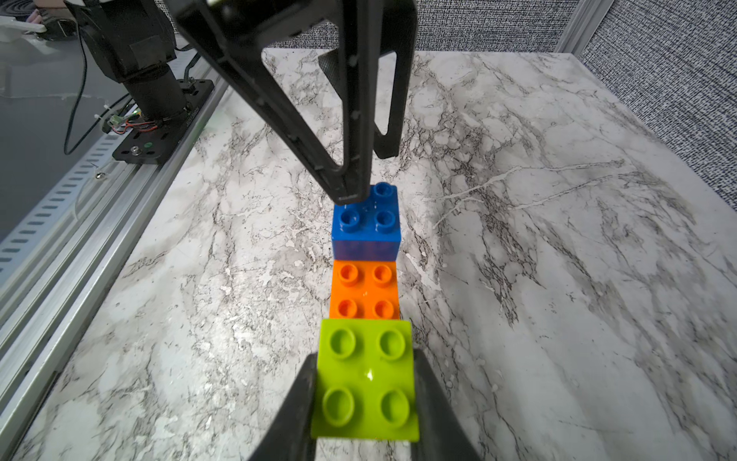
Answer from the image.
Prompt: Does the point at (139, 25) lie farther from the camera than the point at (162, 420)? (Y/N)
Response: Y

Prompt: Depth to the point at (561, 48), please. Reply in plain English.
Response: I'd estimate 0.630m.

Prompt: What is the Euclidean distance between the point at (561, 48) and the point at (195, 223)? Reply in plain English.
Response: Looks like 0.859m.

